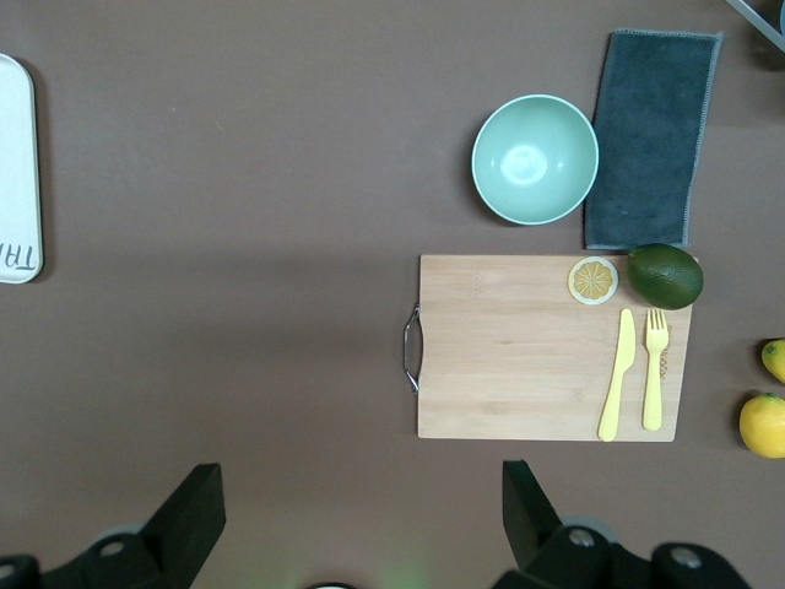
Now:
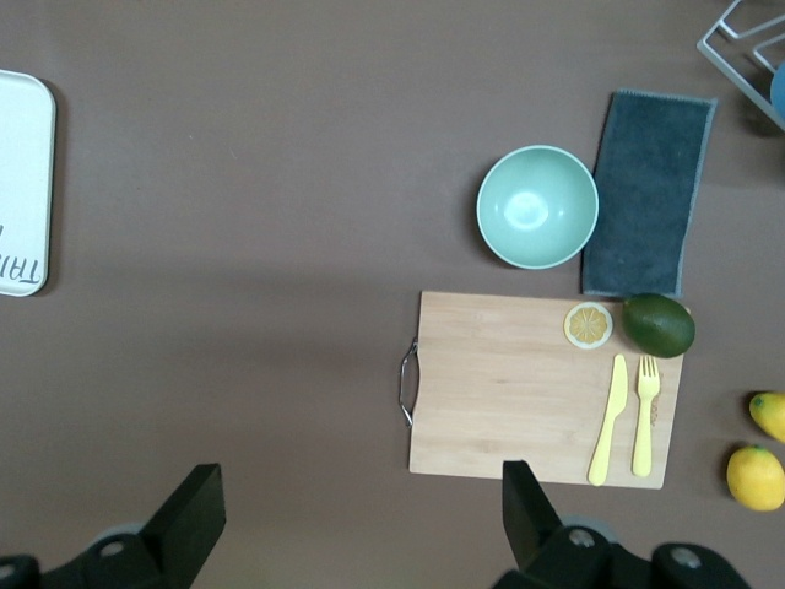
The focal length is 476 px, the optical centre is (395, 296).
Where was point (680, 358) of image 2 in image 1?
[688, 309]
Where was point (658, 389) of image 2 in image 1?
[666, 342]
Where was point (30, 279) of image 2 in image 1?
[26, 265]
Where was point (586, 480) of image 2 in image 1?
[596, 436]
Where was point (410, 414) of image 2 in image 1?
[415, 380]
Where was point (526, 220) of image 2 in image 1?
[525, 175]
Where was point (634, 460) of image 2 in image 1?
[645, 415]
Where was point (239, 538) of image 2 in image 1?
[254, 509]
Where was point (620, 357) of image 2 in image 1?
[626, 311]
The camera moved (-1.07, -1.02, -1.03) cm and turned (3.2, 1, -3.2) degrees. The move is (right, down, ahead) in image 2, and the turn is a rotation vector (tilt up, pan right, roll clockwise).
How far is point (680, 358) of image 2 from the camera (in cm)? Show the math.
In image 1: (688, 309)
Lens distortion: small
Without the rotation = (688, 309) rotated by (-3.2, -1, 3.2) degrees = (676, 351)
Parallax in y = 351 − 358 = -7 px, too small to triangulate
Depth ≈ 58.7 cm
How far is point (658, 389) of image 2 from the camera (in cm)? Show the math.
In image 1: (666, 342)
Lens distortion: small
Without the rotation = (666, 342) rotated by (-3.2, -1, 3.2) degrees = (653, 383)
Parallax in y = 383 − 389 = -6 px, too small to triangulate
Depth ≈ 58.3 cm
